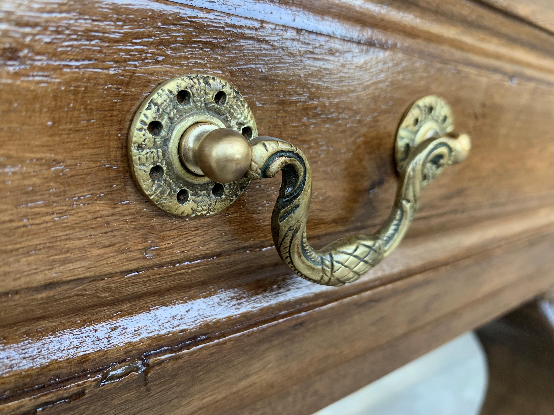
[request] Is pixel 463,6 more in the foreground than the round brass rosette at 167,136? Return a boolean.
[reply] False
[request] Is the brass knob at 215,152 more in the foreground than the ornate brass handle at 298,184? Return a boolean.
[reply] True
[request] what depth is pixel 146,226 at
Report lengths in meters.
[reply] I'd say 0.142 meters.
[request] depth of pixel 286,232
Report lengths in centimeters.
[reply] I'd say 14.6 centimeters.
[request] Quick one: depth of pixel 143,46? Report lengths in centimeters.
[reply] Roughly 13.1 centimeters from the viewpoint.
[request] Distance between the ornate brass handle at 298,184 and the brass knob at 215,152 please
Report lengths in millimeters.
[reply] Just about 29 millimeters.
